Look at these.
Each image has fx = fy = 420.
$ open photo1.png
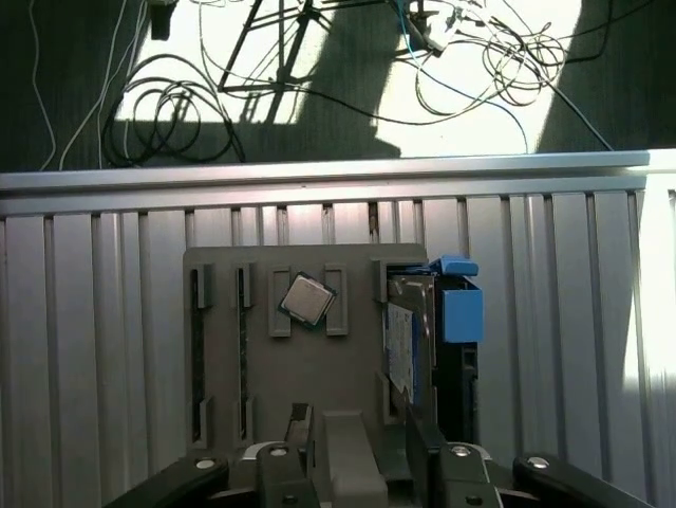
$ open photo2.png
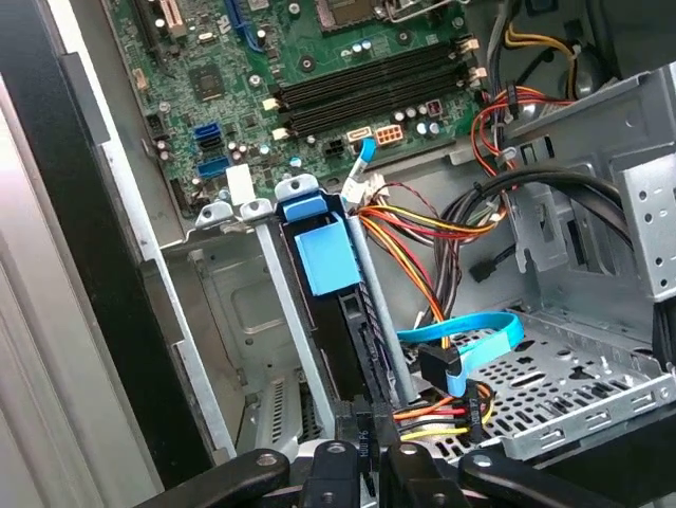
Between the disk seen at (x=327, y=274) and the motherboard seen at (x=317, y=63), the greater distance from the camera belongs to the motherboard.
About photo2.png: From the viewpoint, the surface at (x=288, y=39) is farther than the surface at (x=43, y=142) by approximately 15.9 centimetres.
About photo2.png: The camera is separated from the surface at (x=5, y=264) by 30.1 centimetres.
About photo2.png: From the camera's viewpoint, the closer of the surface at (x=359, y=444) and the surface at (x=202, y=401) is the surface at (x=359, y=444).
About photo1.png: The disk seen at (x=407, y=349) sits 26.7 centimetres from the camera.
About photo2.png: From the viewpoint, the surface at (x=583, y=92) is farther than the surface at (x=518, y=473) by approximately 23.2 centimetres.
